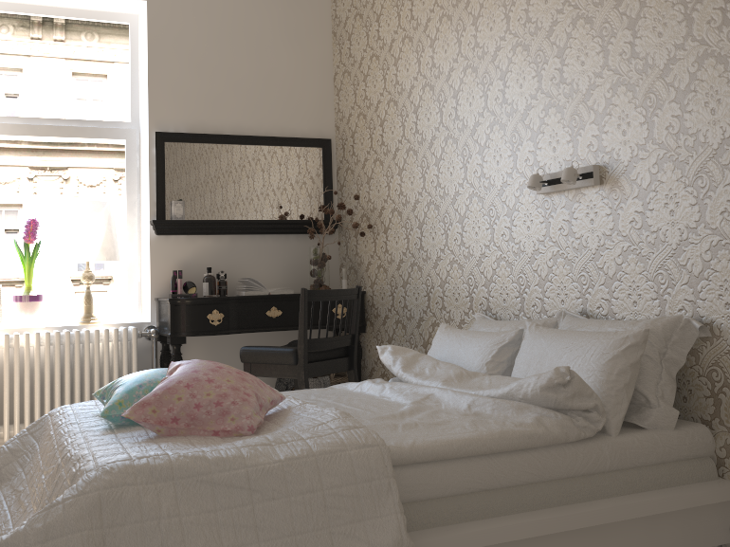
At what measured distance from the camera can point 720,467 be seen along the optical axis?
2.56m

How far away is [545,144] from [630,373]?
108 centimetres

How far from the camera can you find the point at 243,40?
4.77 meters

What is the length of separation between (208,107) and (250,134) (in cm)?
29

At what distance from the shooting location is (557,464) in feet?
7.61

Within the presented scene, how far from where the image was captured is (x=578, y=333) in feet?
8.81

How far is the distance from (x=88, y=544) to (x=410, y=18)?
3.13 meters

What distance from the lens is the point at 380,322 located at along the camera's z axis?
179 inches

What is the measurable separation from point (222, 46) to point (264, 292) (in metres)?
1.45

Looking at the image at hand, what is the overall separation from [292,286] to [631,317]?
2.41m

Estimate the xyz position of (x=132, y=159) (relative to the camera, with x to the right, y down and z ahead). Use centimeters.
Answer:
(-134, -65, 472)

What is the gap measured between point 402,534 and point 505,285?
1.70 meters

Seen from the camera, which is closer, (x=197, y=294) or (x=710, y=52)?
(x=710, y=52)

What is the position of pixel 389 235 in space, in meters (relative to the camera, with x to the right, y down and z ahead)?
(0.13, -0.20, 4.42)

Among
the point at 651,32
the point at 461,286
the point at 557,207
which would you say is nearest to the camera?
the point at 651,32

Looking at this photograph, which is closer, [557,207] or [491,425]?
[491,425]

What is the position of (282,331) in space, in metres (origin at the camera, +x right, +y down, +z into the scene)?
(-0.47, 0.33, 4.85)

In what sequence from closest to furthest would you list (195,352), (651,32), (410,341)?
1. (651,32)
2. (410,341)
3. (195,352)

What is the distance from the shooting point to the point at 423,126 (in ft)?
13.3

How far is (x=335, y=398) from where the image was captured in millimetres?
2963

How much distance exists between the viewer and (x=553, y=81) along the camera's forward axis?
3159 mm

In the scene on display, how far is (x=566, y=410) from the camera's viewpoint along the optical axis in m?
2.42

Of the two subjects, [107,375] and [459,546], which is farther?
[107,375]
